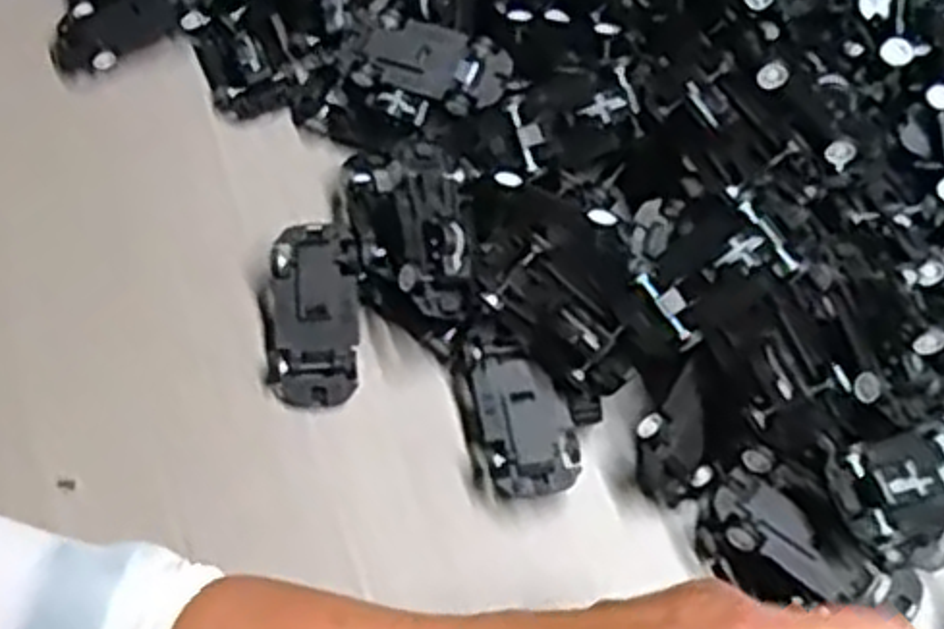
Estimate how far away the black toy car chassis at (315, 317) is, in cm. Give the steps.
Edge pixels: (304, 223), (320, 409)
True span ≈ 6.6 cm
Span in pixels = √((320 - 304)² + (409 - 223)²) = 187 px
Focal length ≈ 1170 px
Distance = focal length × true span / span in pixels = 1170 × 6.6 / 187 = 41.3 cm
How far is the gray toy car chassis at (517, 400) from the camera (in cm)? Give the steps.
Edge pixels: (491, 324), (534, 500)
True span ≈ 6.2 cm
Span in pixels = √((534 - 491)² + (500 - 324)²) = 181 px
Distance = focal length × true span / span in pixels = 1170 × 6.2 / 181 = 40.1 cm
